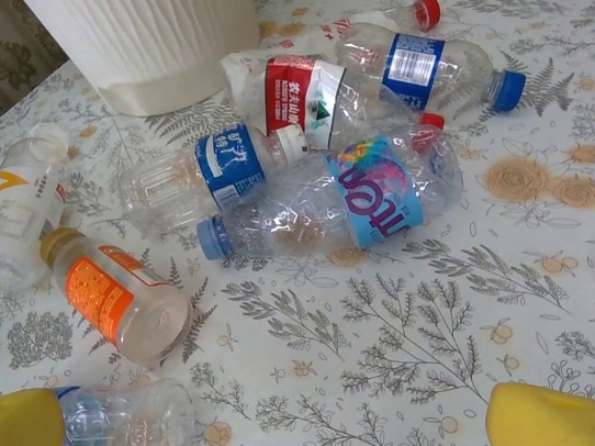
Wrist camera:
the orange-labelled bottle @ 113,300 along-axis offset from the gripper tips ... 17 cm
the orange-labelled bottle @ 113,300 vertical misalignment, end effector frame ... 8 cm down
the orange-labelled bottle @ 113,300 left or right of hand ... left
